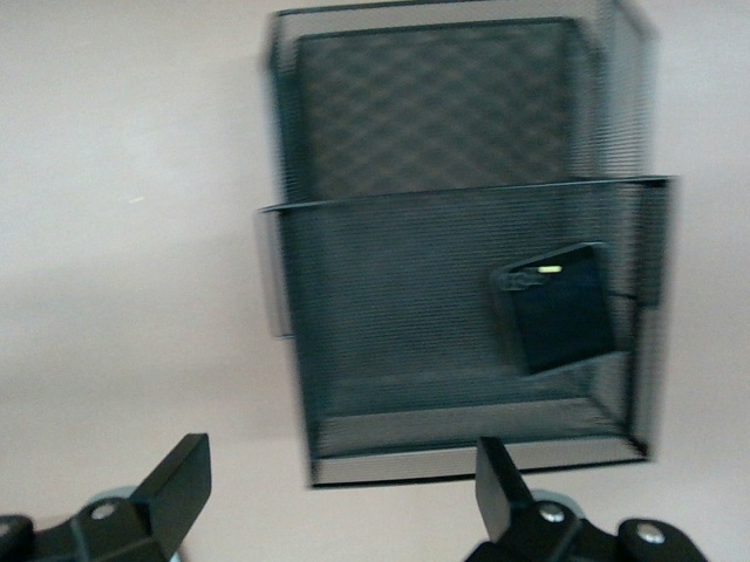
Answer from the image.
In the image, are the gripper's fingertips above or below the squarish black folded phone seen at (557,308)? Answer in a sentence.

In the image, the gripper's fingertips are below the squarish black folded phone seen at (557,308).

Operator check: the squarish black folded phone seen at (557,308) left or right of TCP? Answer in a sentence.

Relative to the end effector, the squarish black folded phone seen at (557,308) falls on the right.

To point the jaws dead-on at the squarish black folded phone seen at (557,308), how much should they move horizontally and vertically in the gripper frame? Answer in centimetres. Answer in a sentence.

It's 13.2 centimetres right and 2.6 centimetres up in the gripper's frame.

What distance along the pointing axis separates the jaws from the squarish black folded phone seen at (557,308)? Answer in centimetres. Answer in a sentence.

The forward distance from the fingertips along the gripper's pointing direction to the squarish black folded phone seen at (557,308) is 14.2 centimetres.

